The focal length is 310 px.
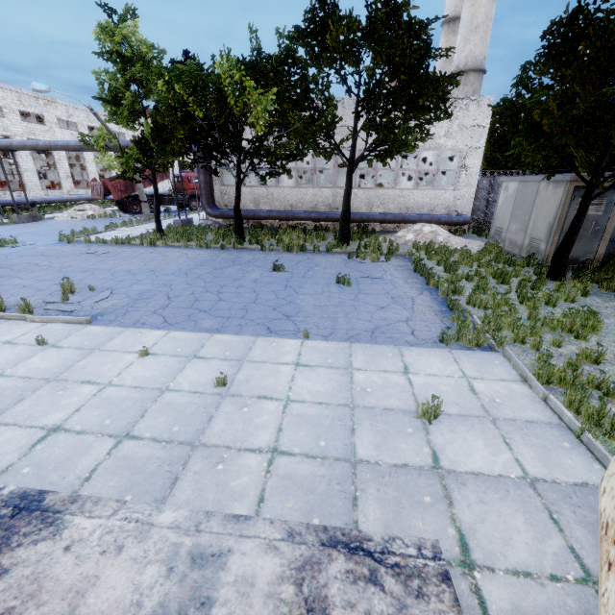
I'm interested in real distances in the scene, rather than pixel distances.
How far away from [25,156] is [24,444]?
4211cm

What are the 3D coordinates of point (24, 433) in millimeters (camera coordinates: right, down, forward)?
(-3742, 1671, 4066)

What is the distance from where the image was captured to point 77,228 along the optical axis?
2066cm

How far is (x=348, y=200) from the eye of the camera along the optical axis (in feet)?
50.9

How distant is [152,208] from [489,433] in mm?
32664

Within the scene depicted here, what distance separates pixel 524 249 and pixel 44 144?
94.2 ft

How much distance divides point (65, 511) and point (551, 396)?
641 centimetres

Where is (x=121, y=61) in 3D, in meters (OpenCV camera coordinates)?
(-8.44, -11.15, 13.96)

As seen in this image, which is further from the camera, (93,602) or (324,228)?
(324,228)

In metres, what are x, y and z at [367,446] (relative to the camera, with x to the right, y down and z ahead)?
(0.77, 1.79, 3.96)

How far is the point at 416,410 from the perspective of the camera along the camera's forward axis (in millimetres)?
4367

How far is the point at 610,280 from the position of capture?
9852mm

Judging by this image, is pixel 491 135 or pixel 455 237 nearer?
pixel 455 237

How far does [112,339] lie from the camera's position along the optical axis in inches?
255

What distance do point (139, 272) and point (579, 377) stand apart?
12409 mm

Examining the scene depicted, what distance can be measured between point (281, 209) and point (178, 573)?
846 inches

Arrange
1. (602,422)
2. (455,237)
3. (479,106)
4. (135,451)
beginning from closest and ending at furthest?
(135,451) → (602,422) → (455,237) → (479,106)

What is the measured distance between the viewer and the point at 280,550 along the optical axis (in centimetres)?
277

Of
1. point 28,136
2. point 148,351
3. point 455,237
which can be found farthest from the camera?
point 28,136

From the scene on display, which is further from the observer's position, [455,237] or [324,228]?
[324,228]

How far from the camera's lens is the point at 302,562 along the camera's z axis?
2666 mm

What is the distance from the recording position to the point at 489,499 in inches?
131

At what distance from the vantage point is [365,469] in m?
3.64
